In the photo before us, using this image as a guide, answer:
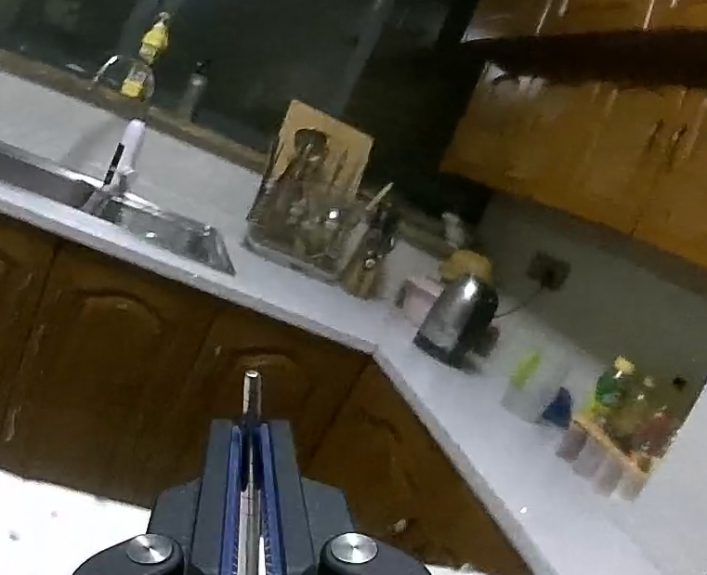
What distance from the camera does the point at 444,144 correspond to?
1.919 meters

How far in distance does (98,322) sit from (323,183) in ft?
2.660

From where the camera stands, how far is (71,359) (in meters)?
1.007

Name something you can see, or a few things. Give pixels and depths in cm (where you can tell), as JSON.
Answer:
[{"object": "steel sink", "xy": [75, 196]}, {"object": "utensil rack", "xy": [317, 215], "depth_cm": 163.1}, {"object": "thin metal utensil handle", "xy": [249, 549]}, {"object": "kettle", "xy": [456, 317], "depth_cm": 148.5}]

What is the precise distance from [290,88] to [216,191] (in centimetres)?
41.5

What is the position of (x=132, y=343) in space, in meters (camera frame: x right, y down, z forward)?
(-0.409, 0.106, 1.034)

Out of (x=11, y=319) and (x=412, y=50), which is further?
(x=412, y=50)

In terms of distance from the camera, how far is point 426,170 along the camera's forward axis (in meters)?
1.918

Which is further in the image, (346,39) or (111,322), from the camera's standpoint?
(346,39)

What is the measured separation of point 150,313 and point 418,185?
1.134m

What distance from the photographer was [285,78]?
1.727m

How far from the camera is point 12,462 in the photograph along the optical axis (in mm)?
1016

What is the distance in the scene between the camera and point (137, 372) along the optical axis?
1048mm

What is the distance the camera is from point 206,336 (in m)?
1.075

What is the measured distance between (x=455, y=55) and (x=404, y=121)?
0.304m

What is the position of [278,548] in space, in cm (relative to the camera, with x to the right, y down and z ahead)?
(-1.0, 3.9, 8.2)

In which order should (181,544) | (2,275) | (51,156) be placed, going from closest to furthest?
(181,544), (2,275), (51,156)

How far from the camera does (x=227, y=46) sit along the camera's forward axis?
1.660 metres
